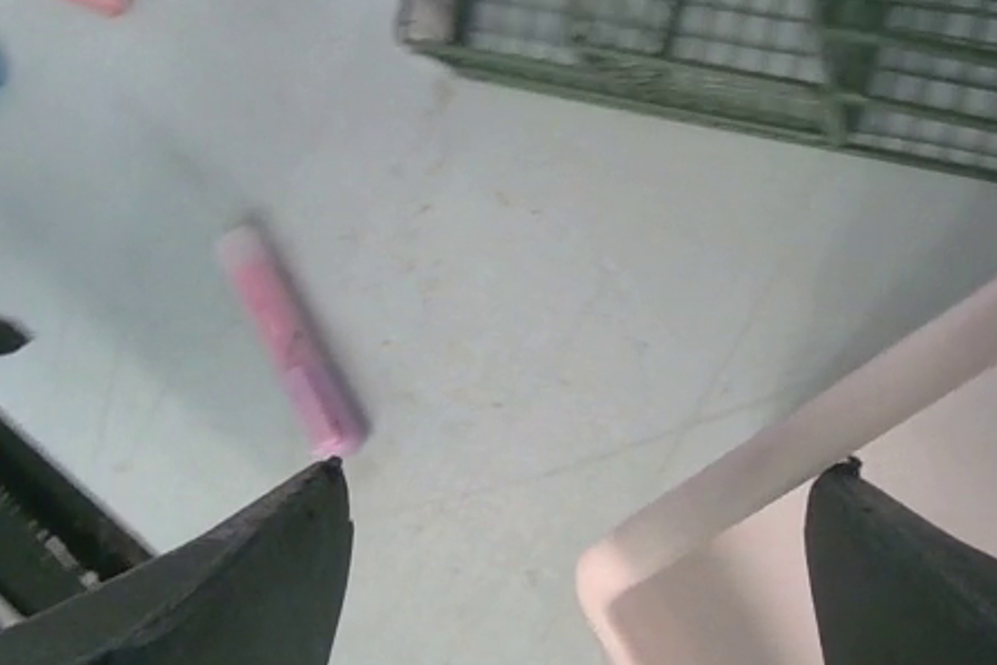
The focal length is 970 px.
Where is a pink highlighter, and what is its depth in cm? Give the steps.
Location: (317, 392)
Edges: (233, 228), (347, 454)
Apparent size = √((347 - 233)² + (454 - 228)²) = 253 px
Real size ≈ 12.0 cm
Distance = focal length × real size / apparent size = 970 × 12.0 / 253 = 46.0 cm
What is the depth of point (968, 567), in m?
0.101
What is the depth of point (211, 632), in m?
0.091
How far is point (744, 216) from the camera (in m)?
0.390
